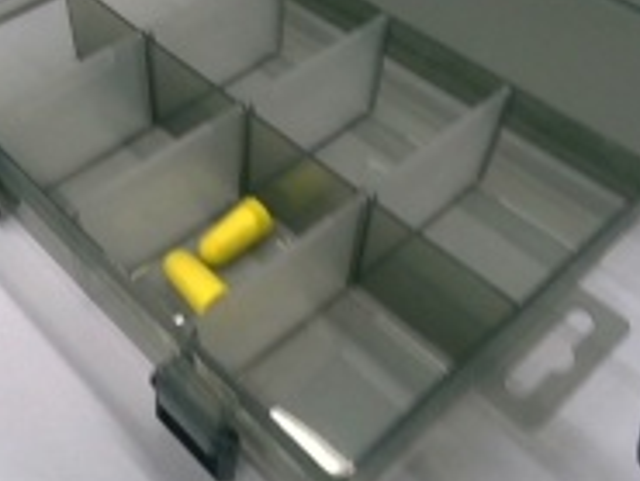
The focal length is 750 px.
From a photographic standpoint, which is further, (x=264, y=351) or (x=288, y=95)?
(x=288, y=95)

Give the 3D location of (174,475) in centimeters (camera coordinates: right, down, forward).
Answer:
(-3.8, 6.2, 19.3)

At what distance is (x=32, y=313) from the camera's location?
21.9 cm

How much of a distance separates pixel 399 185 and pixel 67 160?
0.367 feet

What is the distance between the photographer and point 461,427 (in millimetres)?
210

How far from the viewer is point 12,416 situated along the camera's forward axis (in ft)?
0.65

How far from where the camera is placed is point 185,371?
6.80 inches

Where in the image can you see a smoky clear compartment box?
(285,188)

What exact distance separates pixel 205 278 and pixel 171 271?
1.1cm

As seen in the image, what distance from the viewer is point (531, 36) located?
0.32 m

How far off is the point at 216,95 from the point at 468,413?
11.7cm

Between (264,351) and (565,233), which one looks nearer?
(264,351)

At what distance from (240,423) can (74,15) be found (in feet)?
0.57

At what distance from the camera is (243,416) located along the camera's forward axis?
16.3 centimetres

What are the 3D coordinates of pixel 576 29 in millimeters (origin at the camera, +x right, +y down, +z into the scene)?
(100, -85, 322)

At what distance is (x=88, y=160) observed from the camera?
0.26 meters

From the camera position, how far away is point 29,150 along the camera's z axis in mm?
231

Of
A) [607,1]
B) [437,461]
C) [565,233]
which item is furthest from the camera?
[607,1]
